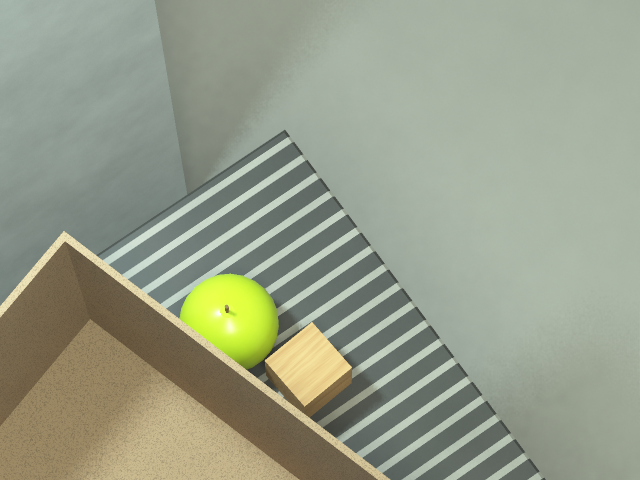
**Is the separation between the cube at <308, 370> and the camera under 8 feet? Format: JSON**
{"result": true}

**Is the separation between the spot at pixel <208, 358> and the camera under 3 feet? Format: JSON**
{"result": false}

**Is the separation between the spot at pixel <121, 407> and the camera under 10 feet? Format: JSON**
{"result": true}

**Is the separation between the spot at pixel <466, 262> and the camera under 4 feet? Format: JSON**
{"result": false}

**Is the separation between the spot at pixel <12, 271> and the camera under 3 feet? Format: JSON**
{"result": false}

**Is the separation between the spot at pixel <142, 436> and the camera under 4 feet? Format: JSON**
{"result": false}

